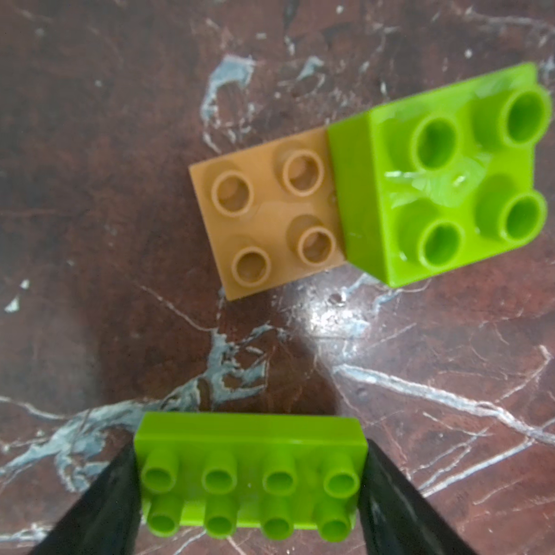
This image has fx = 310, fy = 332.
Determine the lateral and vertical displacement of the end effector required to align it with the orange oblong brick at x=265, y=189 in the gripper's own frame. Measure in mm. 4 mm right, 72 mm up.
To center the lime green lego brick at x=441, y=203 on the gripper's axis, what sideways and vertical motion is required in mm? 36 mm right, 73 mm up.
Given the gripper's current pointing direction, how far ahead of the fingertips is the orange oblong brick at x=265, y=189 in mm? Approximately 10 mm.
